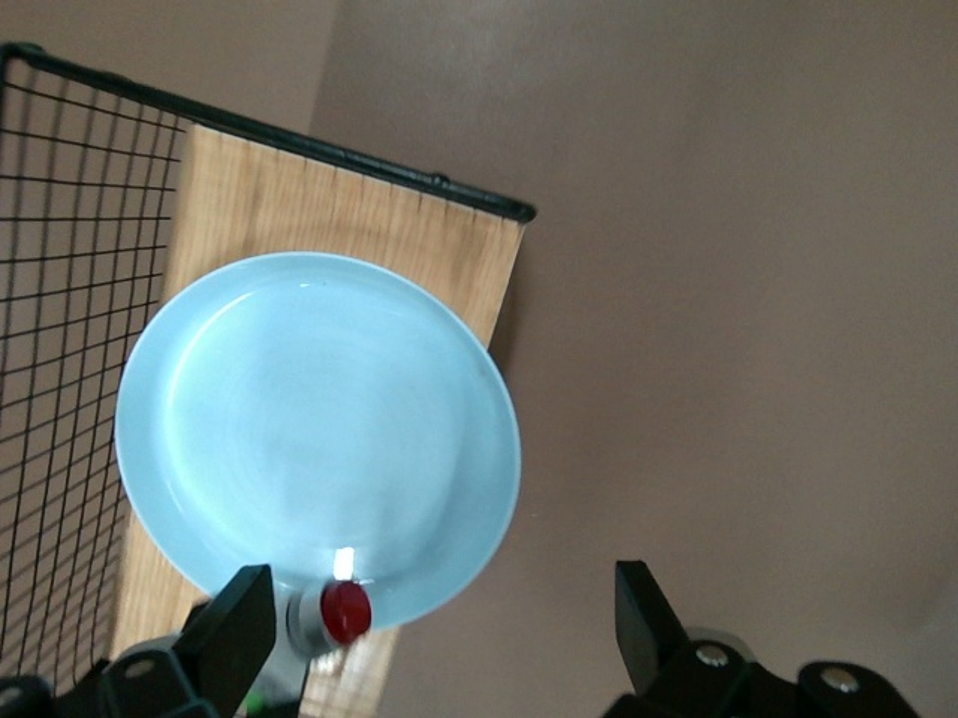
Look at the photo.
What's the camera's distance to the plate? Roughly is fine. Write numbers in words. Twenty-six centimetres.
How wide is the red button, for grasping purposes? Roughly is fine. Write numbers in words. Two centimetres.
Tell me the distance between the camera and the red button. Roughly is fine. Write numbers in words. Twenty-four centimetres.
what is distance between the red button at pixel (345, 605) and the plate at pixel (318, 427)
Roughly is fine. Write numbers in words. Eight centimetres.
